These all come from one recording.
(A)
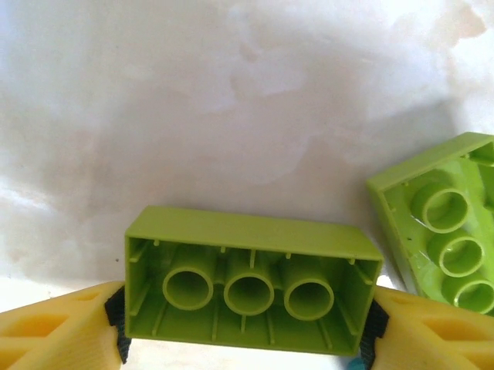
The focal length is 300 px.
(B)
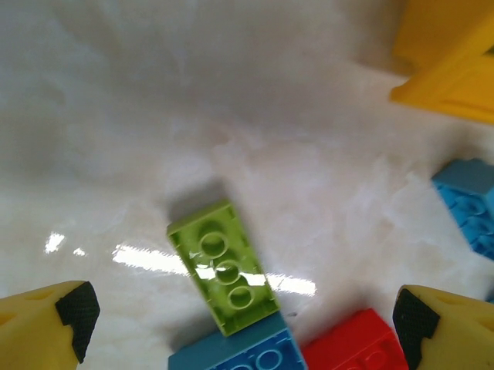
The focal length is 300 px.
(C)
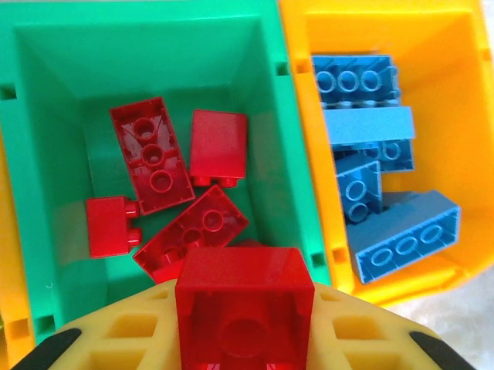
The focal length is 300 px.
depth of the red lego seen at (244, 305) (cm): 7
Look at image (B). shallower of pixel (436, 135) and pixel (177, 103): pixel (177, 103)
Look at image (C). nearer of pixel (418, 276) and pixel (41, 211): pixel (41, 211)
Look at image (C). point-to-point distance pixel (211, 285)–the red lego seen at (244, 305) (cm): 1
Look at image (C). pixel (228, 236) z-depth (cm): 18
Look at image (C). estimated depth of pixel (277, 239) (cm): 17
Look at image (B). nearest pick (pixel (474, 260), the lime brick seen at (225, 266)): lime brick seen at (225, 266)
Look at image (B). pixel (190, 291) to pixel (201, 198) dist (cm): 5
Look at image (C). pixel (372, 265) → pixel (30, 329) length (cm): 17
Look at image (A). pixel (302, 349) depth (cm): 8
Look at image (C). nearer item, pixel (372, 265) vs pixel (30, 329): pixel (30, 329)
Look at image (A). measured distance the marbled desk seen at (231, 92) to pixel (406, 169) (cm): 5
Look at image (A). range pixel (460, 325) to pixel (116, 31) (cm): 11
